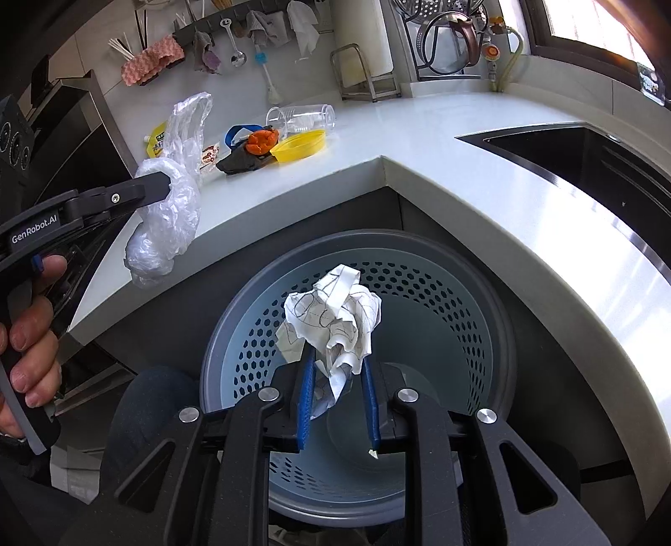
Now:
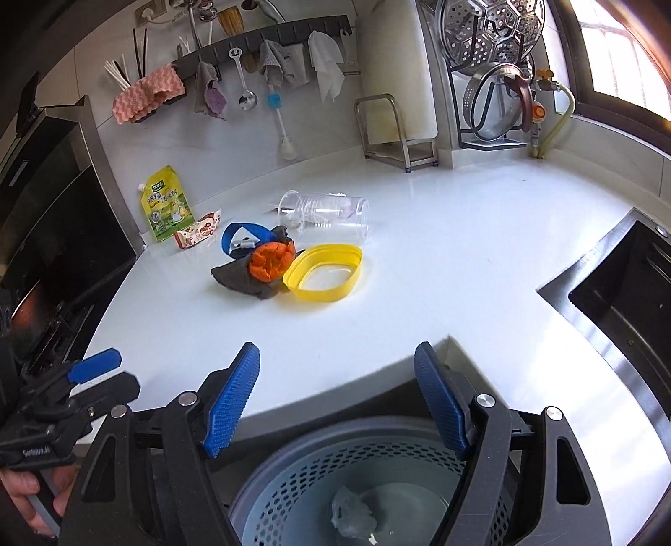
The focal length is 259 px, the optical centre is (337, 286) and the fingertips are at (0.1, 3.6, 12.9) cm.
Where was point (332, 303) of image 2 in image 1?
[304, 157]
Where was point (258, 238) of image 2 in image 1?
[252, 131]
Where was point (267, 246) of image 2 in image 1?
[259, 131]
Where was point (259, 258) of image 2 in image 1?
[253, 138]
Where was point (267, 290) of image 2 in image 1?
[258, 163]
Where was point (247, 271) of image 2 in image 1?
[244, 150]
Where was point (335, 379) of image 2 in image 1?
[302, 181]
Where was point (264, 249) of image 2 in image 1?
[257, 133]
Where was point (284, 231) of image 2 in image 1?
[271, 127]
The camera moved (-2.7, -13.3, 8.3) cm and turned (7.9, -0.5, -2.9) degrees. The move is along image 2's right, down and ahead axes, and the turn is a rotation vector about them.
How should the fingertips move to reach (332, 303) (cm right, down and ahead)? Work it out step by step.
In image 1: (304, 157)
Lens distortion: too large to triangulate
Estimated depth: about 22.6 cm
Right of the camera = (x - centre x) * depth / focal length = (332 - 337) * 22.6 / 259 = -0.4 cm
Down from the camera = (y - centre y) * depth / focal length = (303 - 286) * 22.6 / 259 = 1.5 cm
Offset = (right, down, depth) - fingertips = (-0.4, 1.5, 22.6) - (0.1, 3.6, 12.9) = (-0.5, -2.1, 9.7) cm
Is that point where the fingertips would close? no
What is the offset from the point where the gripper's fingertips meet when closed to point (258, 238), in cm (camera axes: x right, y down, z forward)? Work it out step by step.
In image 1: (252, 131)
Lens distortion: too large to triangulate
Estimated depth: about 25.1 cm
Right of the camera: about -8.0 cm
Down from the camera: about -4.9 cm
Offset = (right, down, depth) - fingertips = (-8.0, -4.9, 25.1) - (0.1, 3.6, 12.9) = (-8.1, -8.5, 12.2) cm
Is that point where the fingertips would close? no
